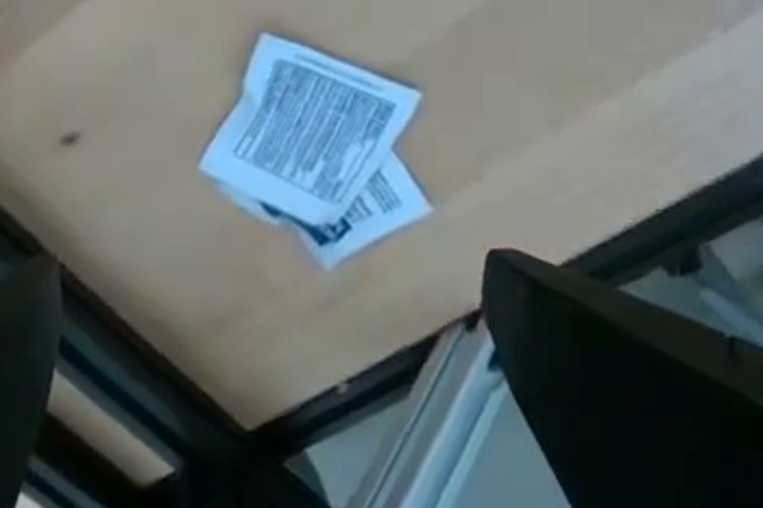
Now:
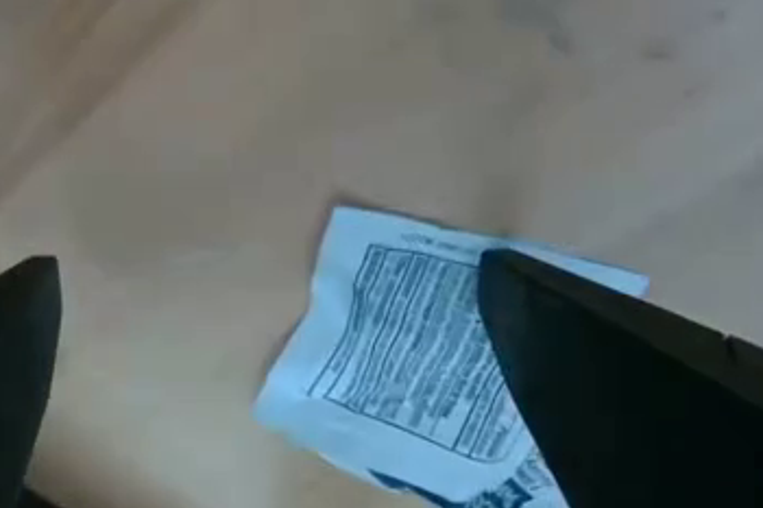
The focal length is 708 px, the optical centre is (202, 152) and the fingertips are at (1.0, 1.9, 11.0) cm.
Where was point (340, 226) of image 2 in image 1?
[263, 46]
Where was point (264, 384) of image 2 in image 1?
[209, 145]
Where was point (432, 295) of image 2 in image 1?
[310, 95]
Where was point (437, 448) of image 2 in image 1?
[302, 191]
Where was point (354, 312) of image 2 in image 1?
[265, 102]
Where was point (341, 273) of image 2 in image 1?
[261, 76]
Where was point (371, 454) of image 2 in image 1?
[264, 193]
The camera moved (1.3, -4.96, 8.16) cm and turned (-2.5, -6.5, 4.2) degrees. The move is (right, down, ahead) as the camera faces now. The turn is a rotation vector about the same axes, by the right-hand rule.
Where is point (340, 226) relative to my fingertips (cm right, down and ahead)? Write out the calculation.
Same point in image 1: (263, 46)
Lens distortion: small
With the camera's turn undone = (263, 46) rotated by (2.5, 6.5, -4.2) degrees = (336, 5)
Shift in y = 5 - 226 = -221 px
Pixels from centre = 5 - 152 = -147 px
Depth = (focal length · move down - pixels from centre · move ahead) / shift = (708 · (-4.96) - (-147) · 8.16) / (-221) = (-3511.68 - (-1199.52)) / (-221) = -2312.16 / (-221) = 10.5 cm
Right of the camera = (x - centre x) · depth / focal length = (340 - 202) · 10.5 / 708 = 2.0 cm
Down from the camera = (y - centre y) · depth / focal length = (226 - 152) · 10.5 / 708 = 1.1 cm
Offset = (right, down, depth) - fingertips = (2.0, 1.1, 10.5) - (1.0, 1.9, 11.0) = (1.0, -0.8, -0.5) cm
Between the fingers? yes
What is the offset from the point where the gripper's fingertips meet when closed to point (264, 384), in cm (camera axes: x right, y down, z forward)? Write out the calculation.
Same point in image 1: (209, 145)
Lens distortion: small
With the camera's turn undone = (209, 145) rotated by (2.5, 6.5, -4.2) degrees = (288, 110)
Shift in y = 110 - 384 = -274 px
Pixels from centre = 110 - 152 = -42 px
Depth = (focal length · move down - pixels from centre · move ahead) / shift = (708 · (-4.96) - (-42) · 8.16) / (-274) = (-3511.68 - (-342.72)) / (-274) = -3168.96 / (-274) = 11.6 cm
Right of the camera = (x - centre x) · depth / focal length = (264 - 202) · 11.6 / 708 = 1.0 cm
Down from the camera = (y - centre y) · depth / focal length = (384 - 152) · 11.6 / 708 = 3.8 cm
Offset = (right, down, depth) - fingertips = (1.0, 3.8, 11.6) - (1.0, 1.9, 11.0) = (0.0, 1.9, 0.6) cm
Between the fingers? no
